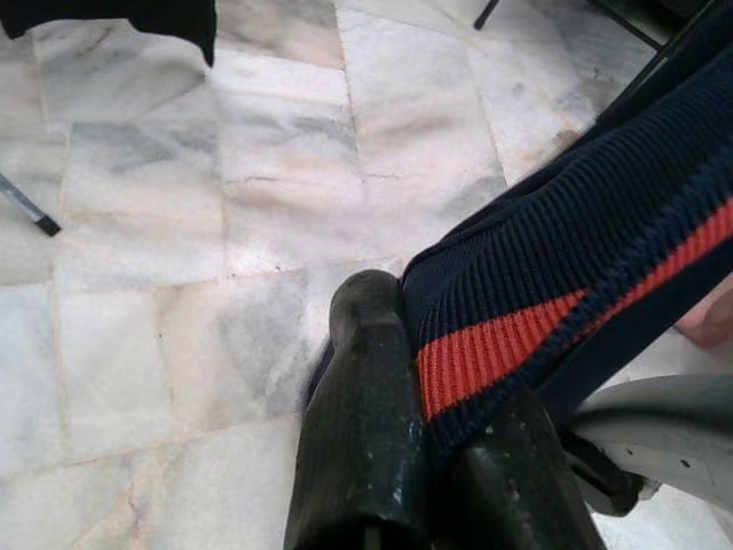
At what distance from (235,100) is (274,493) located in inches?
29.41

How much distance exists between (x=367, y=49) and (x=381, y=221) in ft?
1.563

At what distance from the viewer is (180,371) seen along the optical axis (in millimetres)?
707

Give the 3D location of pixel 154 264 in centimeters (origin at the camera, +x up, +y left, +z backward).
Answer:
(1.6, 36.8, -77.1)

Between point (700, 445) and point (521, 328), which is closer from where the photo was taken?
point (521, 328)

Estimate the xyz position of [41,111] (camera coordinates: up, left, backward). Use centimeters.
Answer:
(30.1, 61.7, -85.3)

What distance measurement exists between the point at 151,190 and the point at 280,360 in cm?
38.9

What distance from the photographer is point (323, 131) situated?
37.94 inches

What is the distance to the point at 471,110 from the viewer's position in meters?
1.085

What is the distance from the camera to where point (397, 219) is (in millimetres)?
910

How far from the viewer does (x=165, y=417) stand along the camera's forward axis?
0.677m

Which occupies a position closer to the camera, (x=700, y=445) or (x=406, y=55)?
(x=700, y=445)

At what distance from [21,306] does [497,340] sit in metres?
0.848

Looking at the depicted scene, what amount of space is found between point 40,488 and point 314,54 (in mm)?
953

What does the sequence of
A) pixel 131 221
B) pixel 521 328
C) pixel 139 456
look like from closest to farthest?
pixel 521 328
pixel 139 456
pixel 131 221

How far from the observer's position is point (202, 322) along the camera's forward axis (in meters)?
0.745

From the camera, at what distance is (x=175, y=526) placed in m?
0.628

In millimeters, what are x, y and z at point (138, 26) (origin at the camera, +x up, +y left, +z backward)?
(477, 457, -890)

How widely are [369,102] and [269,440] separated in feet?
2.381

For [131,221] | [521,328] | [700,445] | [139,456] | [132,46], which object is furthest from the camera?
[132,46]

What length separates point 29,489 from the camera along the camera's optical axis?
609mm

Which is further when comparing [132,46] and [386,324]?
[132,46]

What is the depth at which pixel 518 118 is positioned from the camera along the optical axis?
110.8 centimetres
